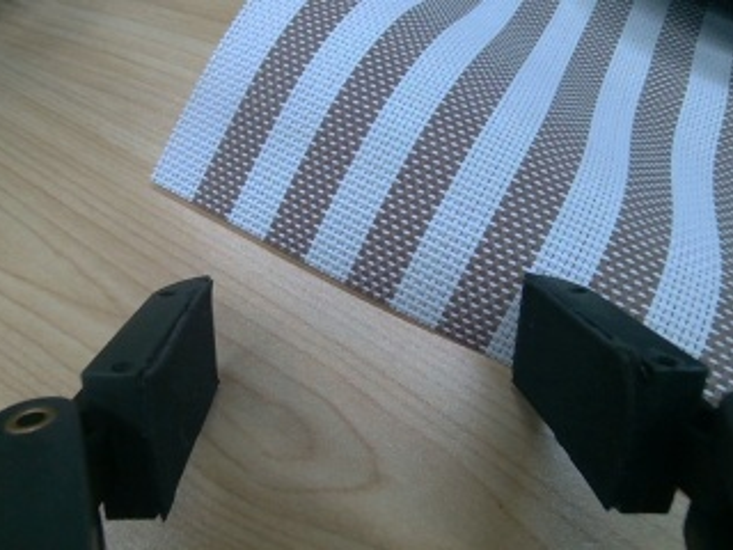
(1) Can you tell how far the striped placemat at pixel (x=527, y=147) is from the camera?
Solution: 0.135 meters
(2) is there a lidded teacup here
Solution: no
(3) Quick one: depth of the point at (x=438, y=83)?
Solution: 0.140 meters
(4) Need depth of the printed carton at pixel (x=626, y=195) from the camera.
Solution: not in this picture
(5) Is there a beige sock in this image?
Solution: no
